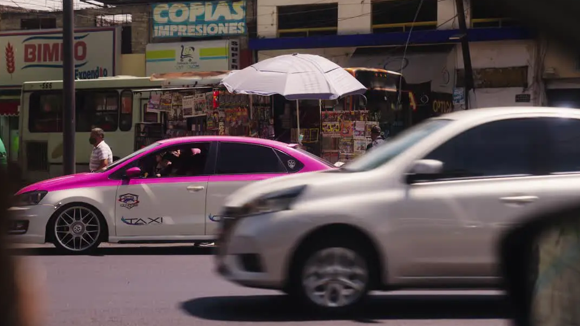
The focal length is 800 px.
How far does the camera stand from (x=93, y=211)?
9.68 metres

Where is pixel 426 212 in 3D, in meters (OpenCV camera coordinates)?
(0.99, 0.36, 5.81)

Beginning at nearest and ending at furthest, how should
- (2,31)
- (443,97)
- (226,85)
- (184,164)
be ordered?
(184,164) < (226,85) < (443,97) < (2,31)

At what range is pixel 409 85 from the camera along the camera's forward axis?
2437 centimetres

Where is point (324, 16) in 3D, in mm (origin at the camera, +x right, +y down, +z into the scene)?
(1161, -4904, 26651)

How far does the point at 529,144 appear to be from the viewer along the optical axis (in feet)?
19.1

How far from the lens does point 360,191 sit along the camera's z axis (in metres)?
5.98

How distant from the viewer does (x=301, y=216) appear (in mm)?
5974

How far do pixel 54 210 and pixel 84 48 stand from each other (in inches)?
838

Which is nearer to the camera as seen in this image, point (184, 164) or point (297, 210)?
point (297, 210)

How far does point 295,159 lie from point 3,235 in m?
8.66

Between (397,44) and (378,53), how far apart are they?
2.18ft

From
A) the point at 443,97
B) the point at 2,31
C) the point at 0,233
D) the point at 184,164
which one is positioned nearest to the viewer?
the point at 0,233

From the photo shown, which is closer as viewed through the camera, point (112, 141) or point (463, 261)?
point (463, 261)

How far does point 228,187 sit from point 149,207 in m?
0.98

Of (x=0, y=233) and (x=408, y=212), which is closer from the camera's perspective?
(x=0, y=233)

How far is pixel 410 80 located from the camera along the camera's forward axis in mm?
24308

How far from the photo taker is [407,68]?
80.4 feet

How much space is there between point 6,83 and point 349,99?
2001cm

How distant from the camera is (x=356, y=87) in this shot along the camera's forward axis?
557 inches

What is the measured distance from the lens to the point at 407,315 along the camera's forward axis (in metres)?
6.21

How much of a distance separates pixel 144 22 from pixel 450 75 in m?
11.4

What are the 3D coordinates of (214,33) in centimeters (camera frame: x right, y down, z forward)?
(-261, -449, 2758)
